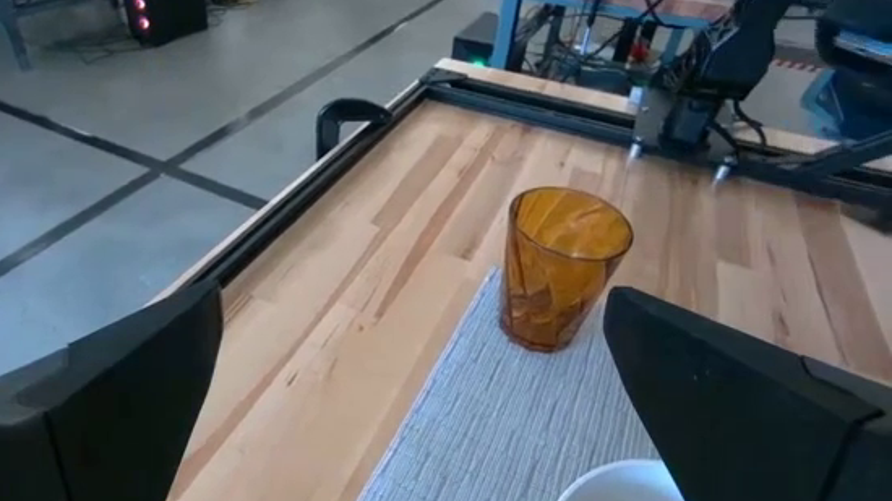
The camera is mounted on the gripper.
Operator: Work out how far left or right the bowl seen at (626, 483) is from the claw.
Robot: 5.2 inches to the right to line up with the bowl seen at (626, 483).
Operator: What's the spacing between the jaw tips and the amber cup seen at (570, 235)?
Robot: It measures 14.4 inches.
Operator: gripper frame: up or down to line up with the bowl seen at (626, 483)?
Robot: In the end effector's frame, pointing straight at the bowl seen at (626, 483) requires the gripper to move down.
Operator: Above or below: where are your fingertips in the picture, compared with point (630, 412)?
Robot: In the picture, the fingertips are above point (630, 412).
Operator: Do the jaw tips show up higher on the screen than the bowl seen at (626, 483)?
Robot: Yes.
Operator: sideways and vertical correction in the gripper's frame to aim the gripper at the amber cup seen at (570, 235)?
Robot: To center the amber cup seen at (570, 235) on the tool axis, the gripper moves 6.0 inches to the right and 4.2 inches down.
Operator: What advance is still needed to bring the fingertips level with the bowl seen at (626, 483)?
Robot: Around 5.2 inches forward.
